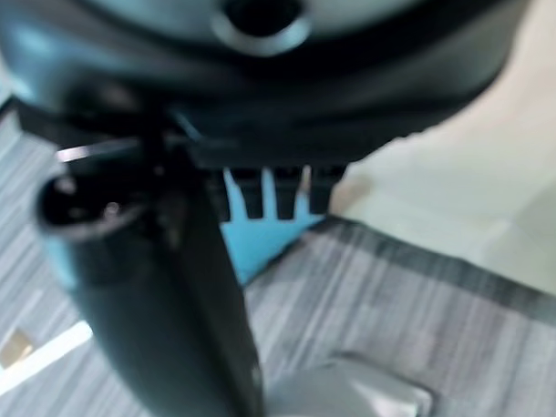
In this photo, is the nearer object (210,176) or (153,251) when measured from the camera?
(153,251)

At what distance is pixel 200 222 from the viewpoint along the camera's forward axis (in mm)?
73

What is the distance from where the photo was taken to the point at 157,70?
49 millimetres

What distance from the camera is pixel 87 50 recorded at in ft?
0.152

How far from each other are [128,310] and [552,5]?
1.138ft

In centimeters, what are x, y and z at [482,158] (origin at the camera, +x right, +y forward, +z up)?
(22.7, 30.5, 5.5)

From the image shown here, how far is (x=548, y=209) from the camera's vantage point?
31.4 centimetres

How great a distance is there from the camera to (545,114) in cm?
24.4

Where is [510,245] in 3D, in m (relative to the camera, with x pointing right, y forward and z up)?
(0.346, 0.403, -0.055)

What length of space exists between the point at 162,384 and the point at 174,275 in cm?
3.5

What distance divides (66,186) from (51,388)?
3.795 ft

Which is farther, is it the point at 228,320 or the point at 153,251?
the point at 228,320

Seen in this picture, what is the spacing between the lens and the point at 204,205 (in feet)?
0.248

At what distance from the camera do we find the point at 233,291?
0.089 meters

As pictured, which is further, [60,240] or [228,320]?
[228,320]

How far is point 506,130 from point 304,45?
0.315 metres

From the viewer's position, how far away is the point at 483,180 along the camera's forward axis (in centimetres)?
32.7

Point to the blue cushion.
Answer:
[263,241]
